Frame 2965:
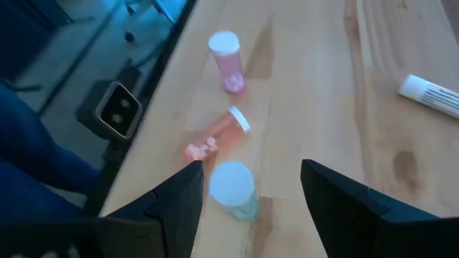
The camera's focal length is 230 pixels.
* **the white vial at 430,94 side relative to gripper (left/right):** right
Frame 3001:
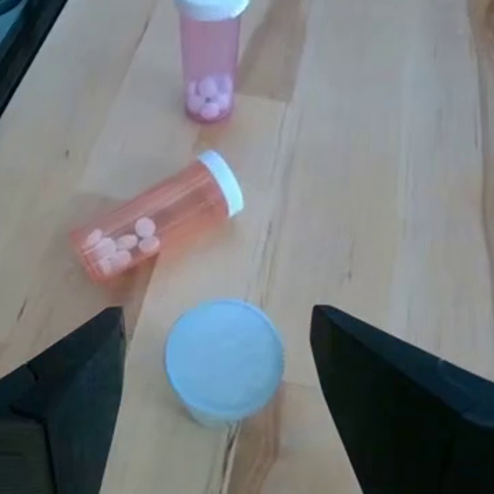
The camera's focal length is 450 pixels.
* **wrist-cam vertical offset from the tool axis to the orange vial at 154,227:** up: 3mm
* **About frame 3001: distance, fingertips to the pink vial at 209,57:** 110mm
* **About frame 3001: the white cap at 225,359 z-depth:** 96mm
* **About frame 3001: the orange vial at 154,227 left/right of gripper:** left
